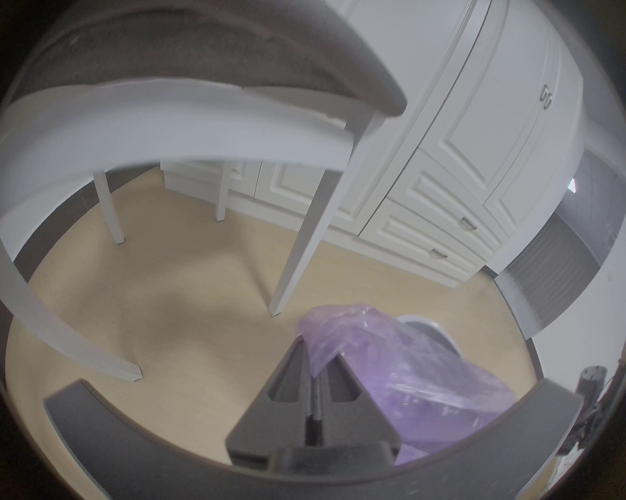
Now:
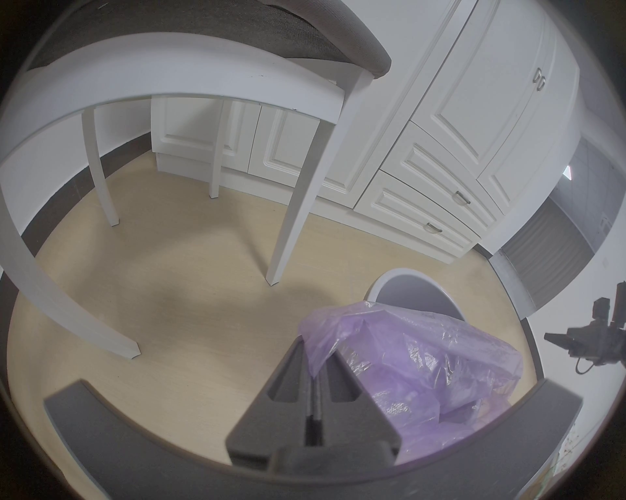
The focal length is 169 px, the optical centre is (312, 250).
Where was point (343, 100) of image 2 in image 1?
[353, 146]
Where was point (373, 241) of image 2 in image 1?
[378, 267]
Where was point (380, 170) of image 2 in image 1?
[387, 197]
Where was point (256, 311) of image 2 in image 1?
[258, 341]
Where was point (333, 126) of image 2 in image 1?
[341, 173]
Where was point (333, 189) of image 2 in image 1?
[339, 216]
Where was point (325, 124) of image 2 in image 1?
[333, 172]
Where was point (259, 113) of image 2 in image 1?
hidden
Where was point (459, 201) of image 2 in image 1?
[465, 227]
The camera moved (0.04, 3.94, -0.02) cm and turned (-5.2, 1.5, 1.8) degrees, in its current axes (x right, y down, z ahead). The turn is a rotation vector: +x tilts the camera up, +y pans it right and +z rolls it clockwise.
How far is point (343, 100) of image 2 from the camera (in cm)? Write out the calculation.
In image 1: (353, 146)
Lens distortion: too large to triangulate
Depth: about 13.9 cm
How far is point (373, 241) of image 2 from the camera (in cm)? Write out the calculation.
In image 1: (378, 267)
Lens distortion: small
Without the rotation = (378, 267) rotated by (5.2, -1.5, -1.8) degrees = (373, 250)
Shift in y = 250 - 241 = 9 px, too small to triangulate
Depth: about 70.0 cm
